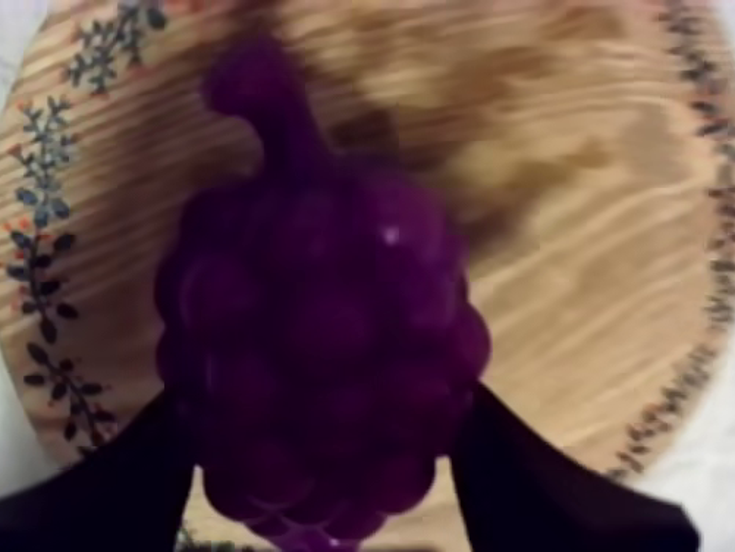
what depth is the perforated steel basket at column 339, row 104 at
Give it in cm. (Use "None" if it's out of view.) None
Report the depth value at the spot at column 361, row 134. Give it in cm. The spot at column 361, row 134 sits about 17.2 cm away.
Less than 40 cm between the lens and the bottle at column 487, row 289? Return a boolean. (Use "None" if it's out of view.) None
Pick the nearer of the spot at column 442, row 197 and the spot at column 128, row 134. The spot at column 128, row 134, by the look of it.
